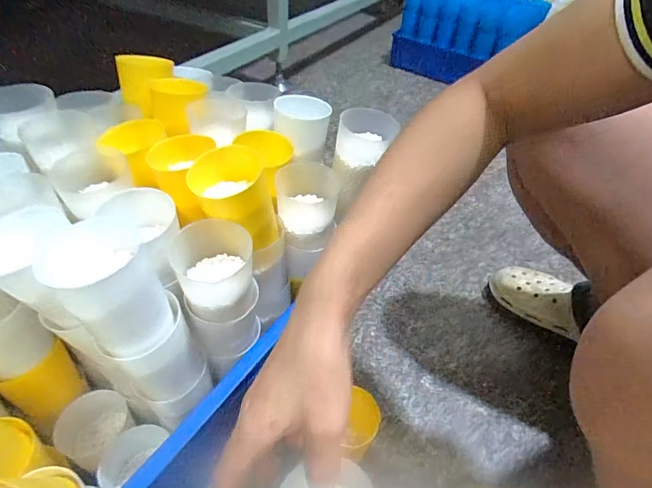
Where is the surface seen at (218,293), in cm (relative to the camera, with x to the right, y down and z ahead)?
(-8.6, 3.9, 32.3)

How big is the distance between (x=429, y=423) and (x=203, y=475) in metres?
0.278

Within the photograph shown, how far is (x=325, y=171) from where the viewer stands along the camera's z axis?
41.6 cm

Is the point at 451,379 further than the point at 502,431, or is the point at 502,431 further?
the point at 451,379

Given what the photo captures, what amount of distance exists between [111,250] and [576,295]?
23.91 inches

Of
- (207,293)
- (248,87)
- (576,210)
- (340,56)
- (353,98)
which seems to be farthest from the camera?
(340,56)

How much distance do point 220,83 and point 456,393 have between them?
517 millimetres

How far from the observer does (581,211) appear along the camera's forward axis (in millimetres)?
400

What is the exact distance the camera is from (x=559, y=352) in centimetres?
58.5

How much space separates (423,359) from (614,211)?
30.9cm

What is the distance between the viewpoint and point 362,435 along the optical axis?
50.0 centimetres

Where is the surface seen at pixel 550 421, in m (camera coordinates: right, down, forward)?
(0.287, 0.227, 0.520)

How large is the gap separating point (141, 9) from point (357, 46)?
66.5 centimetres

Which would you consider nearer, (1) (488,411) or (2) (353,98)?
(1) (488,411)

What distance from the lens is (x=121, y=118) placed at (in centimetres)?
45.0

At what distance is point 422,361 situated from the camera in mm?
583

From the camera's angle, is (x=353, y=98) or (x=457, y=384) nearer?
(x=457, y=384)

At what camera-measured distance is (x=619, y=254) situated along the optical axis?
1.309 ft

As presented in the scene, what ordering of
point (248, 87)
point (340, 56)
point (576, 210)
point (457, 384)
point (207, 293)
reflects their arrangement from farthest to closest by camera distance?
point (340, 56)
point (457, 384)
point (248, 87)
point (576, 210)
point (207, 293)

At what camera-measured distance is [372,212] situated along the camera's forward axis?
27.3cm

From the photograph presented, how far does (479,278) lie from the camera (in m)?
0.700

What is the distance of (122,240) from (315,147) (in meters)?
0.224

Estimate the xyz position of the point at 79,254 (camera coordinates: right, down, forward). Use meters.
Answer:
(-0.215, 0.010, 0.356)
